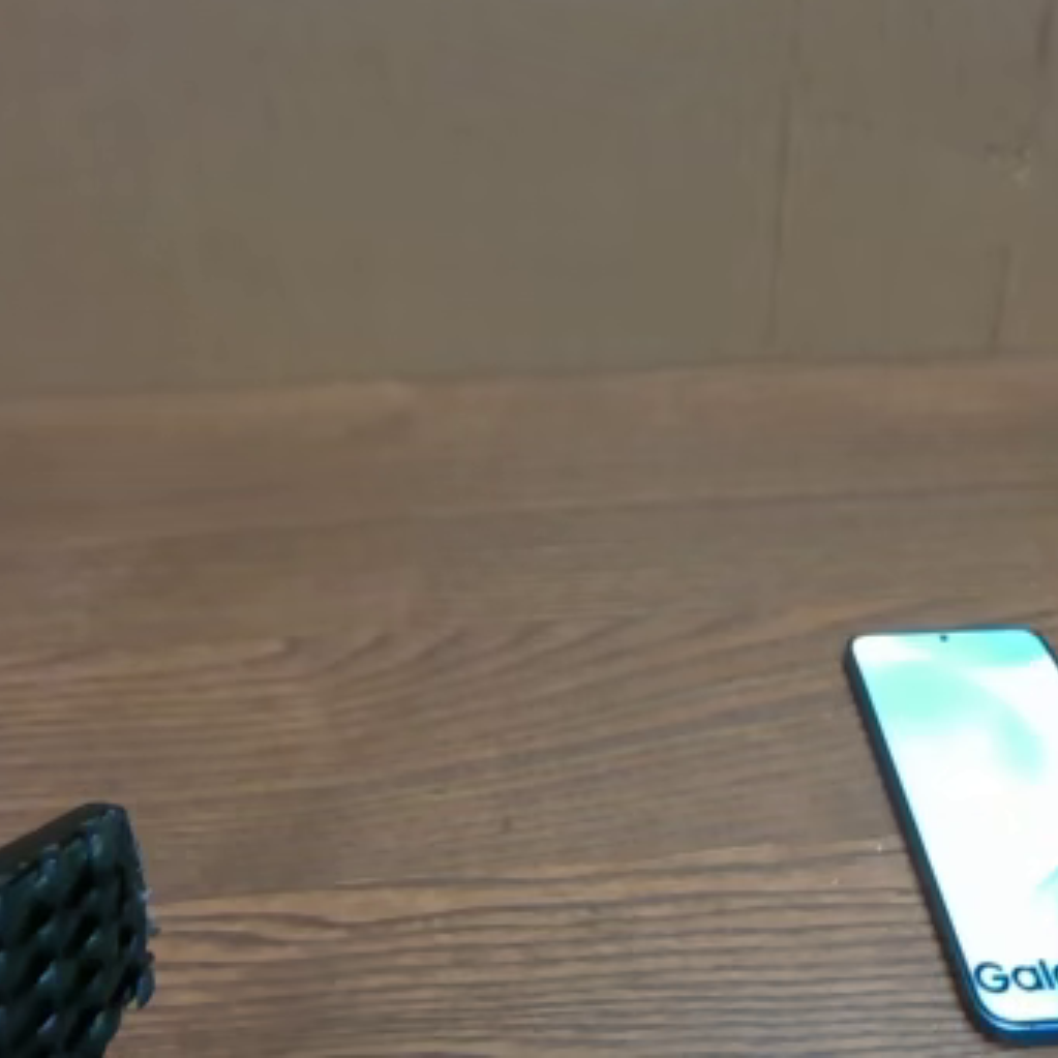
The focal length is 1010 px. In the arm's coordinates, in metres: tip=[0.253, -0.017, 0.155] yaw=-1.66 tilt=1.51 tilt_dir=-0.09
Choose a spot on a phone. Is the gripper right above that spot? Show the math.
Phone: pixel (1028, 823)
Going straight down, the gripper lands: below the image
Offset right in the image ≈ 0.122 m
Offset up in the image ≈ 0.148 m
Image right, in the arm's axes = (cos(yaw), sin(yaw)) = (cos(-1.66), sin(-1.66)) = (-0.089, -0.996)
Image up, in the arm's axes = (-sin(yaw), cos(yaw)) = (0.996, -0.089)
Move = offset right · image right + offset up · image up = 0.122 · (-0.089, -0.996) + 0.148 · (0.996, -0.089) = (0.137, -0.135) m
New position = tip + move = (0.253, -0.017) + (0.137, -0.135) = (0.390, -0.152) m
Length of the move = √(0.137² + (-0.135)²) = 0.192 m
Lined up (within 0.02 m)? 0.192 ≥ 0.02, so no
